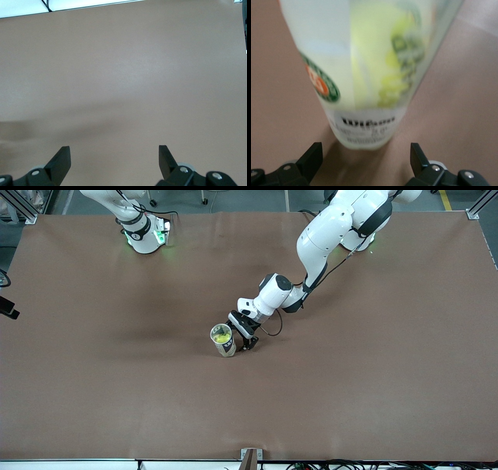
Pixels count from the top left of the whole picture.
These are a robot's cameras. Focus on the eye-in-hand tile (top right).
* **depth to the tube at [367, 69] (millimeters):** 70
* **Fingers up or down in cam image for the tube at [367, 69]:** up
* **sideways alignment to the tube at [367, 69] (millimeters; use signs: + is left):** -6
